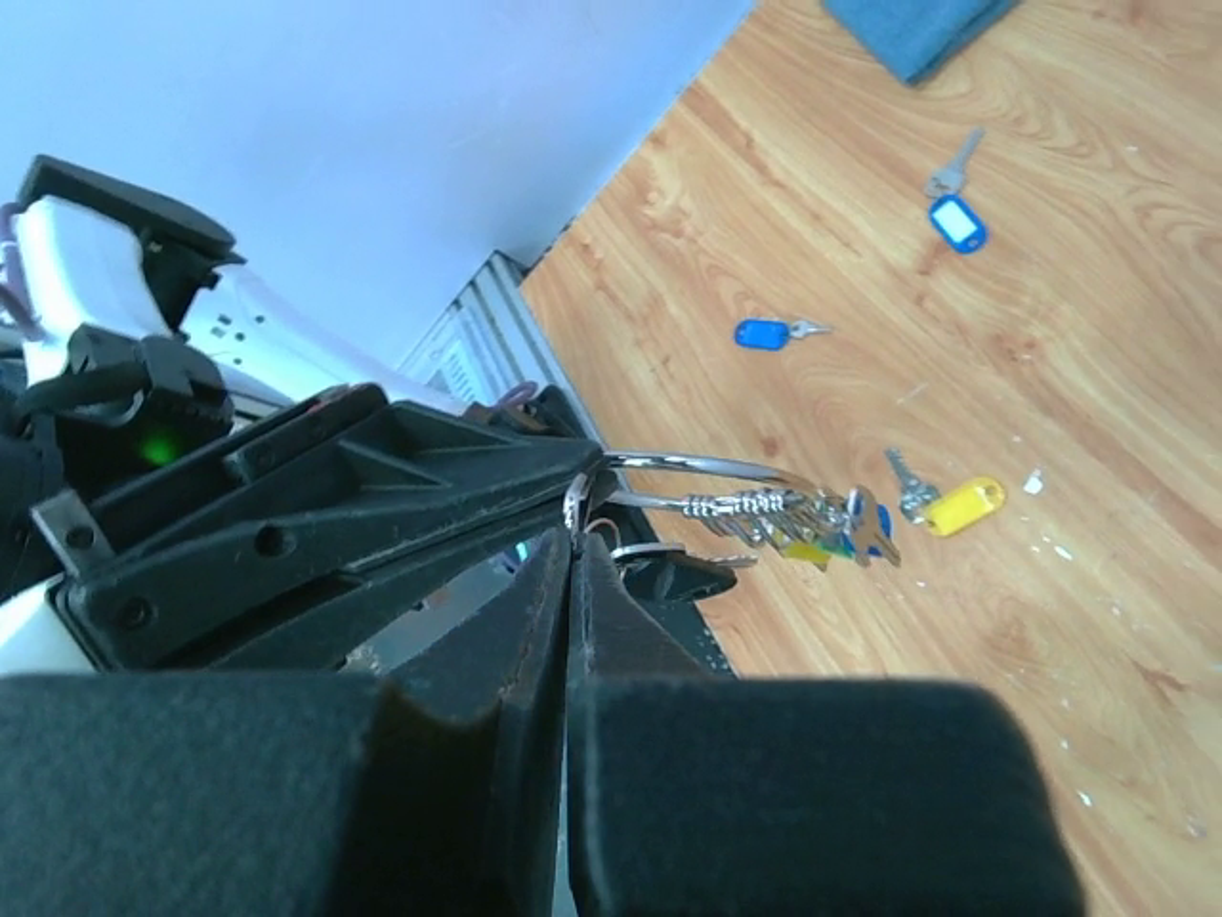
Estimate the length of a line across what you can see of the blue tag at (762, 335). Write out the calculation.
Real span: about 4.2 cm
Edge pixels: (736, 335), (789, 335)
Apparent span = 789 - 736 = 53 px
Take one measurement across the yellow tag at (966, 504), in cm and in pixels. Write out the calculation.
Real span: about 4.6 cm
Edge pixels: (929, 524), (1001, 486)
Apparent span = sqrt((1001 - 929)^2 + (524 - 486)^2) = 81 px
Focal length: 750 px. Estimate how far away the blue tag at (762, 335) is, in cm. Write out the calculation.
Depth = focal length * real span / apparent span = 750 * 4.2 / 53 = 59.4 cm
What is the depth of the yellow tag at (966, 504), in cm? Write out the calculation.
Depth = focal length * real span / apparent span = 750 * 4.6 / 81 = 42.6 cm
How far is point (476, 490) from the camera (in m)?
0.181
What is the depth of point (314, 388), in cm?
50.9
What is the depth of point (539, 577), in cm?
11.6
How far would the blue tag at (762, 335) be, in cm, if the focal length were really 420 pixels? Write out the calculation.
Depth = focal length * real span / apparent span = 420 * 4.2 / 53 = 33.3 cm
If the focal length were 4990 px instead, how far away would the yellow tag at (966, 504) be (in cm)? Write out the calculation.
Depth = focal length * real span / apparent span = 4990 * 4.6 / 81 = 283.4 cm
